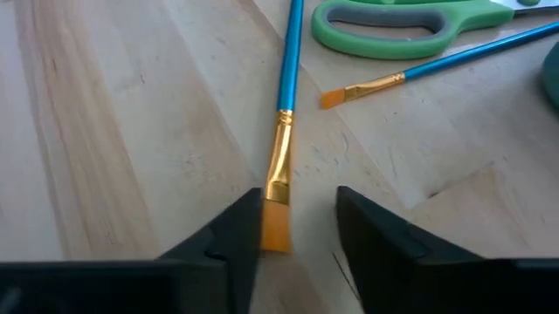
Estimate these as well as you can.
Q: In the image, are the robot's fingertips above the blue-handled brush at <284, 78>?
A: No
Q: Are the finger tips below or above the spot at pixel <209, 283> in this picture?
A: Above
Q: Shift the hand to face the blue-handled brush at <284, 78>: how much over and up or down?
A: Left 0.8 cm; up 4.3 cm
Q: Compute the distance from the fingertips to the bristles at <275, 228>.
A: 1.7 cm
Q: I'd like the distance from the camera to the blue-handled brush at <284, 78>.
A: 12.2 cm
